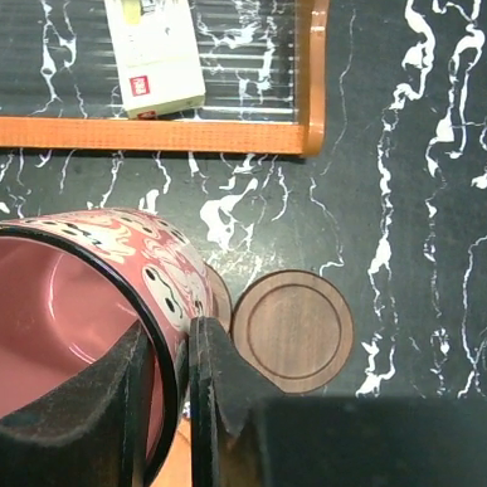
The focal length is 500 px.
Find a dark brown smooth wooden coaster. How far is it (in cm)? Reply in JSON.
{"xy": [292, 319], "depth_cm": 36.0}
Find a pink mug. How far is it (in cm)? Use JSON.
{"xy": [1, 308], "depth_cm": 17.7}
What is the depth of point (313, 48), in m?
0.332
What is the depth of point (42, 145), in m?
0.337
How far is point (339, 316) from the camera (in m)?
0.361
